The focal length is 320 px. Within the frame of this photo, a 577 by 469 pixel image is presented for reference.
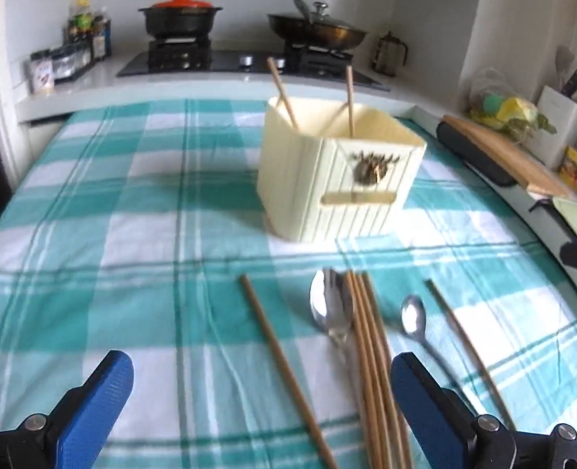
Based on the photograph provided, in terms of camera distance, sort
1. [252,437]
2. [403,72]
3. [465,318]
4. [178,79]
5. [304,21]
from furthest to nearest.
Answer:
[403,72], [304,21], [178,79], [465,318], [252,437]

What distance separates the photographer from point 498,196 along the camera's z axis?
0.586 metres

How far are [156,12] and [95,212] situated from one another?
2.306 feet

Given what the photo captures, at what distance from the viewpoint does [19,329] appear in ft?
0.670

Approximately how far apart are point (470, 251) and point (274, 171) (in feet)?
0.975

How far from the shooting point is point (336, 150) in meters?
0.287

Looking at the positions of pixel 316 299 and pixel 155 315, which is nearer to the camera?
pixel 155 315

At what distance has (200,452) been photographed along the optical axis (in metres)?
0.173

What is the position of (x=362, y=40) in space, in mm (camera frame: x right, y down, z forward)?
(246, -624, 878)

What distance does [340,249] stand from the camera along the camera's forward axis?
0.358 m

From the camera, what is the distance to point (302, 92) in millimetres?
724

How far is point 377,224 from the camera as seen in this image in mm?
375

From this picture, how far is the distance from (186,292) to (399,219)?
0.987 feet

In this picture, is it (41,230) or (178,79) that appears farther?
(178,79)

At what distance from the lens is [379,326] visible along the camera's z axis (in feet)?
0.917

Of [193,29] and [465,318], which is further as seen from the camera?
[193,29]

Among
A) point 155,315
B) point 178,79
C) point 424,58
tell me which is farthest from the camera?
point 424,58

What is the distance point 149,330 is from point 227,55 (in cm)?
97.2

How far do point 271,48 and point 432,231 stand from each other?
3.467 feet

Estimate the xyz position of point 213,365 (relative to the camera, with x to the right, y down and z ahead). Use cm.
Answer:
(-5.7, 10.0, 22.8)

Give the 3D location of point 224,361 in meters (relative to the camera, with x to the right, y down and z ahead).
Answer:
(-0.049, 0.098, 0.232)

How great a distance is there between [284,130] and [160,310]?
20.3 centimetres

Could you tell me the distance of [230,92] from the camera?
0.676 m
